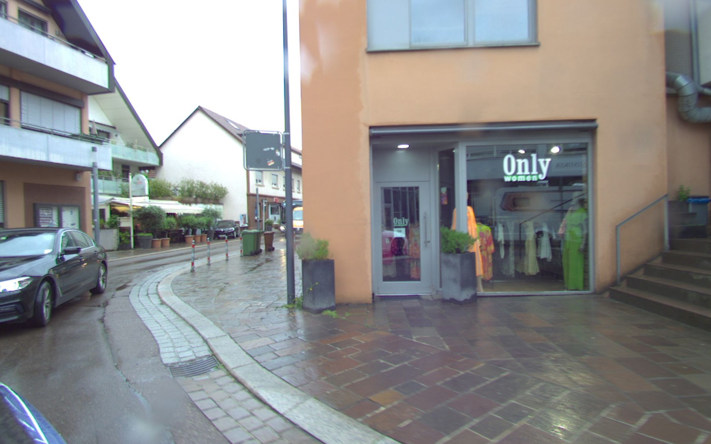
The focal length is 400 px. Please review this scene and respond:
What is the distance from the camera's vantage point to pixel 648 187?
6.55 metres

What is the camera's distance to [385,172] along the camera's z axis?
7.27 metres

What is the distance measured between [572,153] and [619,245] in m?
18.1

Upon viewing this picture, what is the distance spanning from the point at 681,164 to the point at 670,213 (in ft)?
3.79

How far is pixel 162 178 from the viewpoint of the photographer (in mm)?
35151

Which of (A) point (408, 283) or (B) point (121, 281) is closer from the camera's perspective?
(A) point (408, 283)

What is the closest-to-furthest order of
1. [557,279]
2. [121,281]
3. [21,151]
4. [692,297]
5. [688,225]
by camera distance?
[692,297], [688,225], [557,279], [121,281], [21,151]

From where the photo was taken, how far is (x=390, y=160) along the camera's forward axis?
7.28m

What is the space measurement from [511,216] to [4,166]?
1925cm

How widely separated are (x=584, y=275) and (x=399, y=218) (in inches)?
127

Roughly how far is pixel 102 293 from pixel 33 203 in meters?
10.2

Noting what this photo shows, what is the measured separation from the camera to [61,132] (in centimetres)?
1670

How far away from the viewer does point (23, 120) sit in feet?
50.1

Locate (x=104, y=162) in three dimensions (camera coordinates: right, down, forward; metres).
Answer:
(-11.04, -2.52, 17.00)

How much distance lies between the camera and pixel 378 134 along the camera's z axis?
6.68 meters

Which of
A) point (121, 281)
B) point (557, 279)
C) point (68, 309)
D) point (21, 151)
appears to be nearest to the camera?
point (68, 309)

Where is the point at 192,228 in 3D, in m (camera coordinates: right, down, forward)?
(-10.57, 0.43, 25.28)

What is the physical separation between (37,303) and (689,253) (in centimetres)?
974

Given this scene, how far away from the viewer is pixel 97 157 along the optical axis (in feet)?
54.7

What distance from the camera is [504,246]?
8378mm

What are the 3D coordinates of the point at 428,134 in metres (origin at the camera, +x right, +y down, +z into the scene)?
(1.25, -1.46, 6.79)

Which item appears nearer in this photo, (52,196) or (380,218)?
(380,218)
